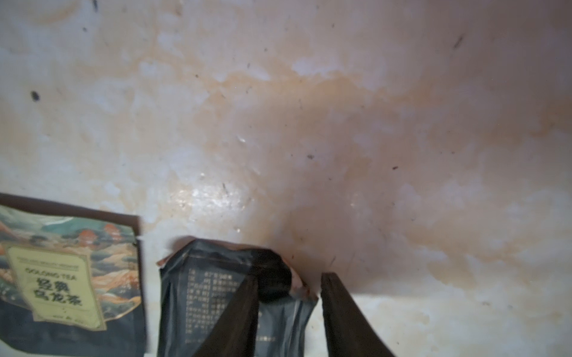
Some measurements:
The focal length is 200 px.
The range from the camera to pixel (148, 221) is 0.092 m.
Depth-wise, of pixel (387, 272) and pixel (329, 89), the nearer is pixel (329, 89).
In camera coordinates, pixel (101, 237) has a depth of 0.092 m.
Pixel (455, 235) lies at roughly 0.092 m from the camera.
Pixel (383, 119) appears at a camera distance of 0.078 m.
